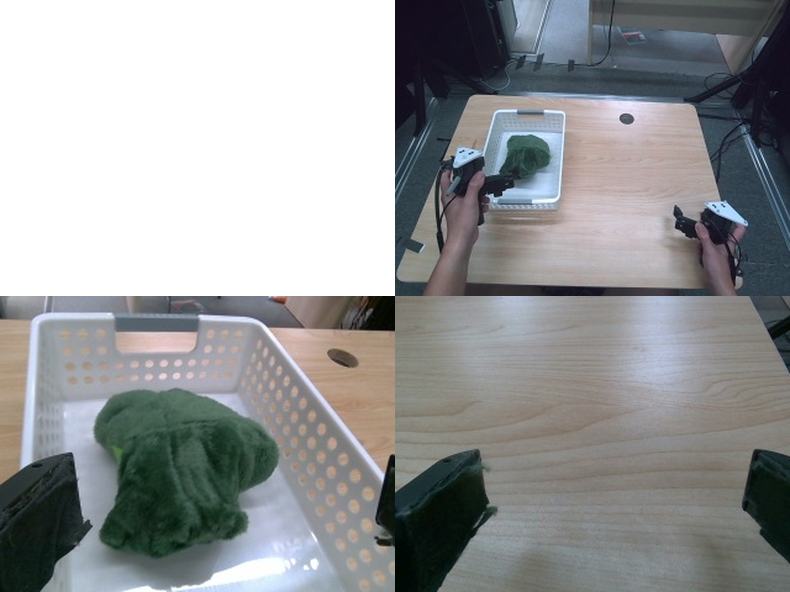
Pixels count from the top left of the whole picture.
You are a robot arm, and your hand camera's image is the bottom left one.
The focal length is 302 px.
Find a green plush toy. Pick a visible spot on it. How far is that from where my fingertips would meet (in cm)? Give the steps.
Where the fingertips would meet: pixel (222, 479), depth ~ 11.4 cm
Green plush toy: pixel (180, 465), depth ~ 18.7 cm
Ahead = object depth - fingertip depth = 18.7 - 11.4 = 7.3 cm
Right of the fingertips ~ -2.0 cm
Down from the fingertips ~ -0.4 cm
Distance = sqrt(ahead**2 + right**2 + down**2) = sqrt(7.3**2 + (-2.0)**2 + (-0.4)**2) = 7.6 cm
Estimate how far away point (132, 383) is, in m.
0.310
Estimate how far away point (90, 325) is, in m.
0.260
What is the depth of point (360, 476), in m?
0.203
